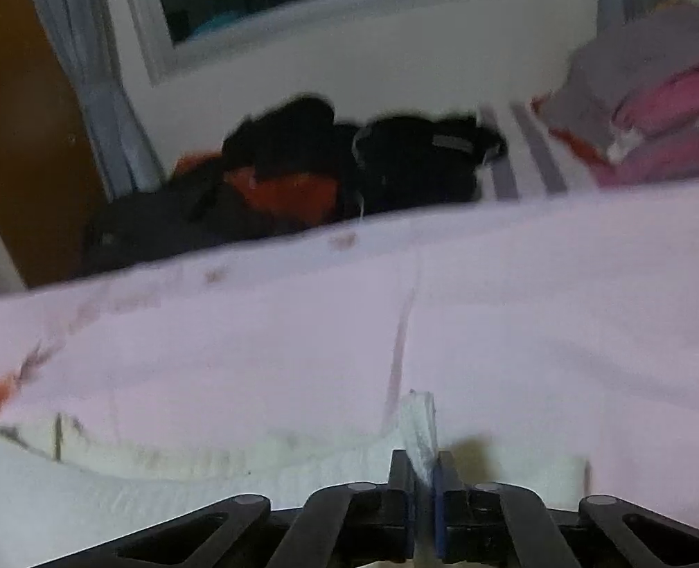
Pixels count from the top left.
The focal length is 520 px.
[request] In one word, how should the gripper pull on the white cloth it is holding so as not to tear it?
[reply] Gently
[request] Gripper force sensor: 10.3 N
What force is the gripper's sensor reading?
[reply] The gripper's force sensor reads 10.3 N.
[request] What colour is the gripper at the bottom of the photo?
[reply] The gripper is black.
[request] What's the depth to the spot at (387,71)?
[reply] 164 cm
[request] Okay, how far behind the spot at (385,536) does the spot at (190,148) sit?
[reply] 177 cm
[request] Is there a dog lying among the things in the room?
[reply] No, there's no dog in view.
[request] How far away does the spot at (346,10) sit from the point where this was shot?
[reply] 158 cm
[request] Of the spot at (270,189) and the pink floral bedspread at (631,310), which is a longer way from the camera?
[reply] the spot at (270,189)
